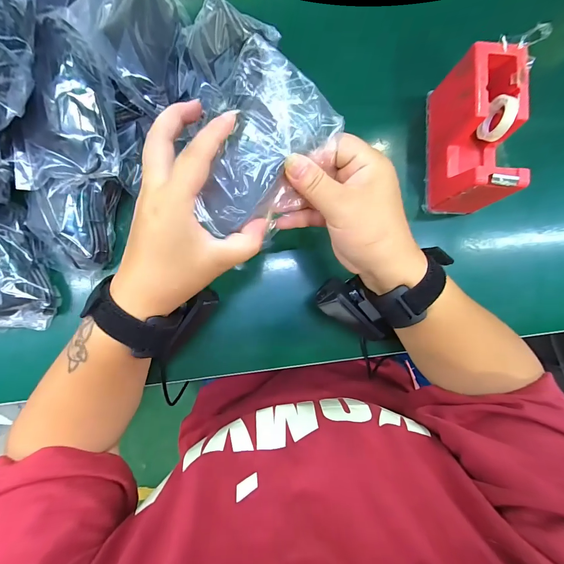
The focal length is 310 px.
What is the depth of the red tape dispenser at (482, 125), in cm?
30.0
